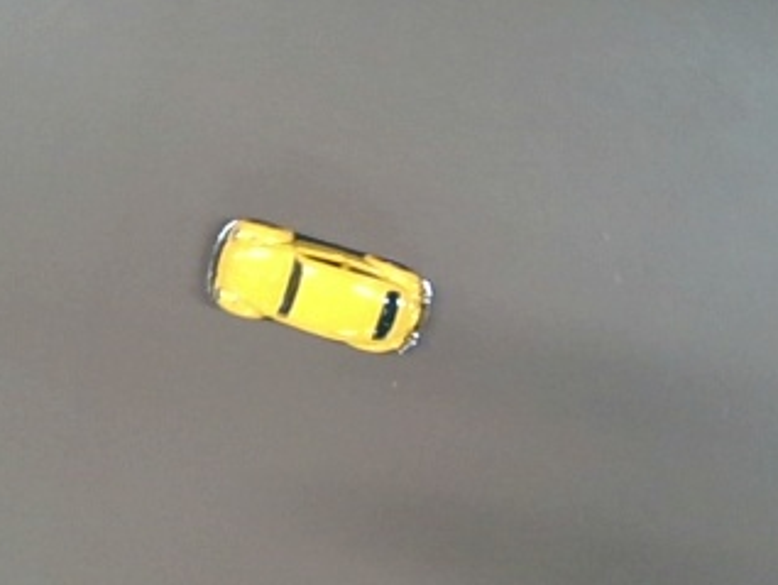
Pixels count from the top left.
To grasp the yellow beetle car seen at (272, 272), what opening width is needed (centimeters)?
4.8 cm.
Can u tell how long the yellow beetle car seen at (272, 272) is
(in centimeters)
11.3 cm.
